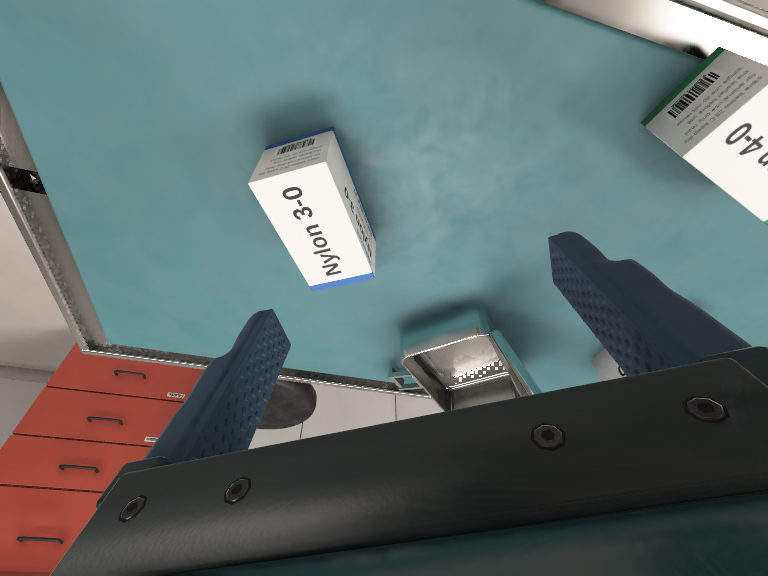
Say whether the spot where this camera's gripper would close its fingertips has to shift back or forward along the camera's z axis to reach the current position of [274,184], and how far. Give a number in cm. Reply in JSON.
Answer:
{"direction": "forward", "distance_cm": 11.6}

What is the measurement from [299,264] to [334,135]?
4.25 inches

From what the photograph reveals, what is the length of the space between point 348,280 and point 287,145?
121 mm

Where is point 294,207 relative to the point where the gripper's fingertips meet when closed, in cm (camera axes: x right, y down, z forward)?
(-7.7, -6.3, 12.9)

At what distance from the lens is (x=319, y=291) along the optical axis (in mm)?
430

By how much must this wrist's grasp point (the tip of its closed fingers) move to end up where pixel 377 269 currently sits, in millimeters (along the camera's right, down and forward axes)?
(-17, -23, 254)

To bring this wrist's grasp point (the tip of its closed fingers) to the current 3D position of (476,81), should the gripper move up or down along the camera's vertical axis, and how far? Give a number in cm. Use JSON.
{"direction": "up", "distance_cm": 15.4}

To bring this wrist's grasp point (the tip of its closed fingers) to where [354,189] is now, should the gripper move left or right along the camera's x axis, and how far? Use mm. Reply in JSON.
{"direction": "left", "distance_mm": 35}

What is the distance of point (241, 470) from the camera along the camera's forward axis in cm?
6.7

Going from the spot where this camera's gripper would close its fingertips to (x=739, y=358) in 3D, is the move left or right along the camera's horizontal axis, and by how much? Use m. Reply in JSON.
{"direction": "right", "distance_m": 0.055}

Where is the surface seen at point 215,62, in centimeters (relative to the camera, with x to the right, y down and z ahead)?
(-11.9, -16.0, 26.7)

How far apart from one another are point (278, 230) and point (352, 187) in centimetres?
7.3

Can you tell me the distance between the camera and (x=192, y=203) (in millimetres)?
348

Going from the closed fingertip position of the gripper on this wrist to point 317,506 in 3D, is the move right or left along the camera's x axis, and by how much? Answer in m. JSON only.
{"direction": "left", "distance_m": 0.020}

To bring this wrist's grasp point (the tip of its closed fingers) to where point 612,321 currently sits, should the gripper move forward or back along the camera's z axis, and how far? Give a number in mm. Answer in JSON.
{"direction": "back", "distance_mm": 53}

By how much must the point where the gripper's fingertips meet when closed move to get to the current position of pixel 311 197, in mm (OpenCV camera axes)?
(-63, -69, 123)

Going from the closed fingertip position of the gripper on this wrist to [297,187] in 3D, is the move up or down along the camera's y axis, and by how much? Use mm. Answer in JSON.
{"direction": "up", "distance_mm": 75}

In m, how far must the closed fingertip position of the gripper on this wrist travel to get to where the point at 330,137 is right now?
0.18

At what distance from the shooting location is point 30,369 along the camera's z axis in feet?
6.43

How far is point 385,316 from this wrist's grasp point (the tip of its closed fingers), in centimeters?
31.1
